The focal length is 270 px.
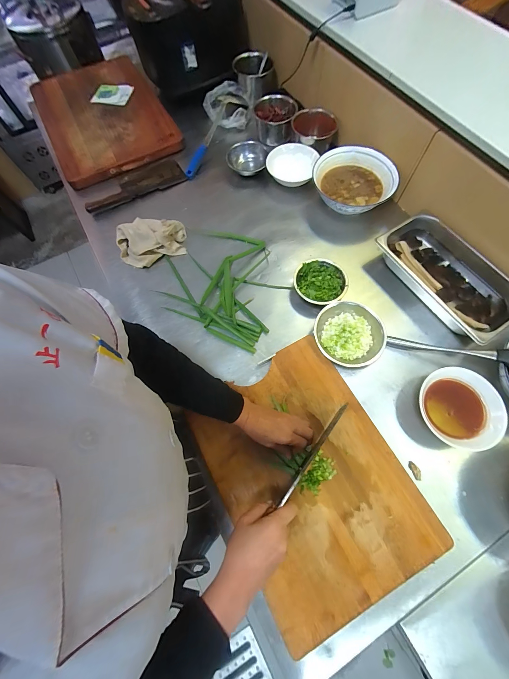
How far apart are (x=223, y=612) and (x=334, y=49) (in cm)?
122.7

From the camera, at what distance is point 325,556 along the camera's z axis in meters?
0.462

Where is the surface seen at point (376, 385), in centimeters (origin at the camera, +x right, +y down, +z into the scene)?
(26.3, 9.9, 57.6)

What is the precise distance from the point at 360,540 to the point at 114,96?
161.8 cm

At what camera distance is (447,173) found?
2.042ft

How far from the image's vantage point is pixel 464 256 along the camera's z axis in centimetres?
65.4

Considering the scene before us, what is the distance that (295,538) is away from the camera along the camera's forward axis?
1.550 ft

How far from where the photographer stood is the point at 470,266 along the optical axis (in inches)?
25.61

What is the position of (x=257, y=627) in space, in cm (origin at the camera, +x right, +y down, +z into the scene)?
(1.3, 113.3, 105.2)

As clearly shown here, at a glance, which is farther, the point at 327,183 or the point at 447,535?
the point at 327,183

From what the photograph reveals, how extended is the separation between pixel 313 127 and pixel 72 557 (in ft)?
3.605

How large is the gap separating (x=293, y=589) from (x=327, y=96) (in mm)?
1321

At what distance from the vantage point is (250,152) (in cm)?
84.6

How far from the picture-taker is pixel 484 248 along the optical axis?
626mm

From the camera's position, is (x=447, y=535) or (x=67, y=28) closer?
(x=447, y=535)

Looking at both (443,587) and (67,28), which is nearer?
(443,587)

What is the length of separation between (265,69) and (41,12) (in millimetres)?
1582

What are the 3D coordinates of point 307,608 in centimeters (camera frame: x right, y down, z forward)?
(8.7, 44.1, 43.8)

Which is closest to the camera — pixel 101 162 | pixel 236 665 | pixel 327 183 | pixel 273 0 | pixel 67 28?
pixel 327 183

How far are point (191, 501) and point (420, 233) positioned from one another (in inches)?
30.49

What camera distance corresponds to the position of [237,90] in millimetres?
996

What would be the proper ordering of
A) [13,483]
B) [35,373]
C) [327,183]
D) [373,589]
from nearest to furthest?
[13,483] → [35,373] → [373,589] → [327,183]

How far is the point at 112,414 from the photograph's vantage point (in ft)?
0.723
